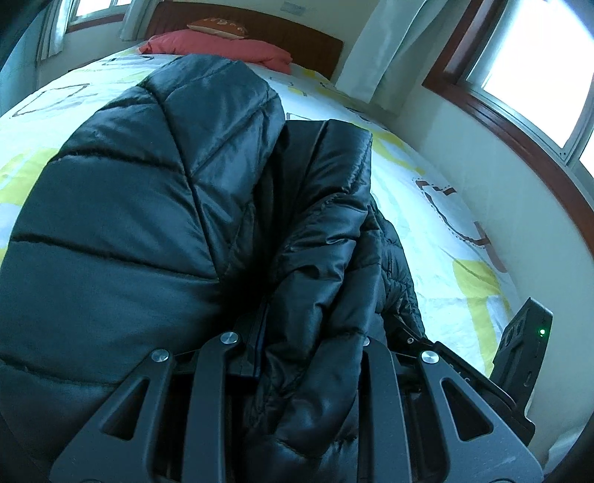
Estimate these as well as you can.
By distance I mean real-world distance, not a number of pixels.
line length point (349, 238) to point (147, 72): 91.4cm
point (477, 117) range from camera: 51.1cm
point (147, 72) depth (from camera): 51.7cm
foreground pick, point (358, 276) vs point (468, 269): point (358, 276)
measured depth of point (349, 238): 9.9cm
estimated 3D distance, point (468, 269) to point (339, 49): 175.0cm
